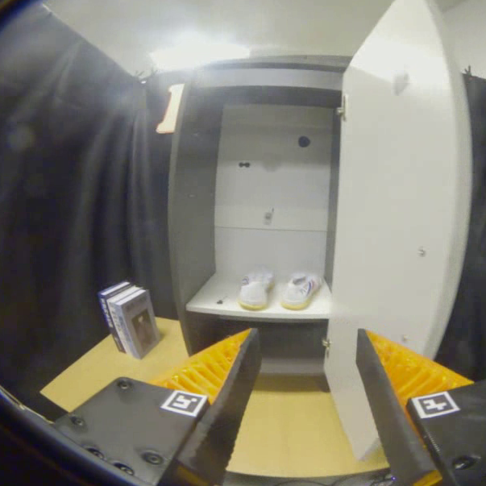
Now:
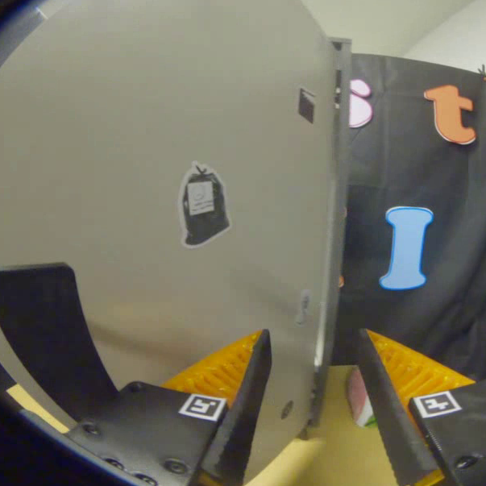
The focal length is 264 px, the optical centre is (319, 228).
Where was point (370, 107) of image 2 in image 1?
hidden
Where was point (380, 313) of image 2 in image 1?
hidden
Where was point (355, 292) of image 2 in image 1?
hidden
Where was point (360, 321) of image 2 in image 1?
hidden
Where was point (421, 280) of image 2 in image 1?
hidden
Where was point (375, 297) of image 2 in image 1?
hidden
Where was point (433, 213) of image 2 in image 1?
hidden
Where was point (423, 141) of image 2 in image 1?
hidden
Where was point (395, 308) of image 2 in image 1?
hidden
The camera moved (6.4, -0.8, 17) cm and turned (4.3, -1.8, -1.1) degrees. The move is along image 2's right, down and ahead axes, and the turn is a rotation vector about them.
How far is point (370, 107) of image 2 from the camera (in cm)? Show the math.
In image 1: hidden, so can't triangulate
Depth ~ 80.0 cm
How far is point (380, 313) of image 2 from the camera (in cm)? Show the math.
In image 1: hidden, so can't triangulate
Depth ~ 85.7 cm
